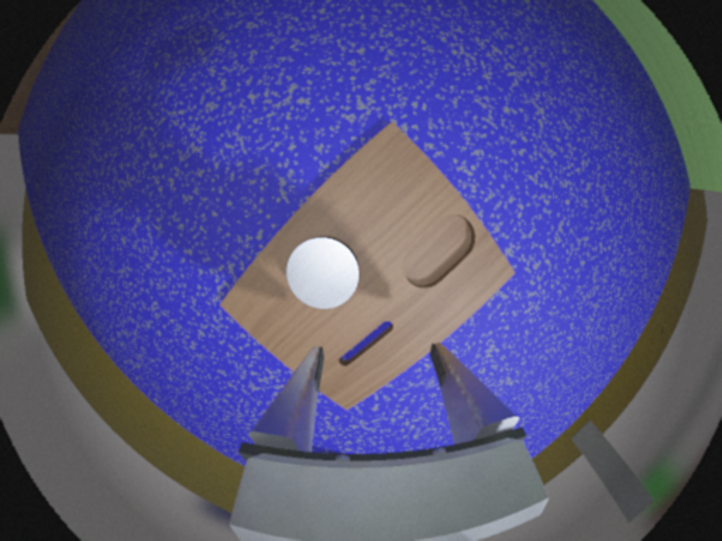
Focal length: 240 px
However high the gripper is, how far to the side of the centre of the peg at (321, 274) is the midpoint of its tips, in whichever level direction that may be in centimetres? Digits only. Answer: 6
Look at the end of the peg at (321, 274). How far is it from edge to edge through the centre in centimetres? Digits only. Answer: 5
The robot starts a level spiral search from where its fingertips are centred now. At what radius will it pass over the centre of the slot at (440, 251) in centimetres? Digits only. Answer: 7
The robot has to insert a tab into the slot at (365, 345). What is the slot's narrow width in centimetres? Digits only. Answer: 1
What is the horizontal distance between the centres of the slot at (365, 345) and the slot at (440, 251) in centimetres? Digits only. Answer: 9
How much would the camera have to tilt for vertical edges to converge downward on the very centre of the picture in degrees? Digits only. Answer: 14
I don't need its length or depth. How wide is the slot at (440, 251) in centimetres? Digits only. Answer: 3
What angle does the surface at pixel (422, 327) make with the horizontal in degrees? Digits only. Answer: 0
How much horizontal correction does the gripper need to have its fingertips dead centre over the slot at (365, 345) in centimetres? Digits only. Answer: 2
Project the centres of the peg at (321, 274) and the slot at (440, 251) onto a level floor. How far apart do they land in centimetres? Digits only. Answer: 8
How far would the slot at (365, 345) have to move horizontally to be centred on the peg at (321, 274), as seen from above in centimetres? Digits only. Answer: 7
